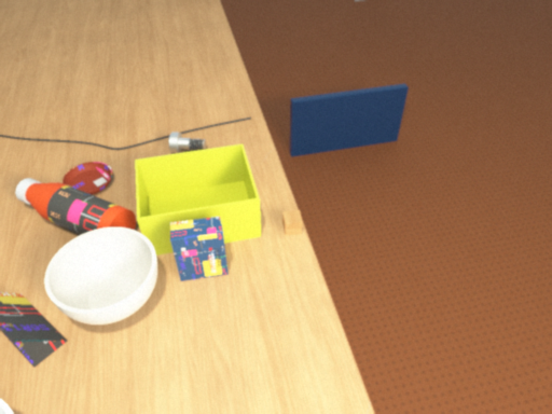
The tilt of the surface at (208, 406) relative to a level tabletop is 0 degrees.
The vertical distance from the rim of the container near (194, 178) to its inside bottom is 5.9 centimetres.
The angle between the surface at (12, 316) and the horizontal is 52 degrees.
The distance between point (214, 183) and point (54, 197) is 19.0 centimetres.
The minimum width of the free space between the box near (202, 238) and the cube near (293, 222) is 7.5 centimetres.
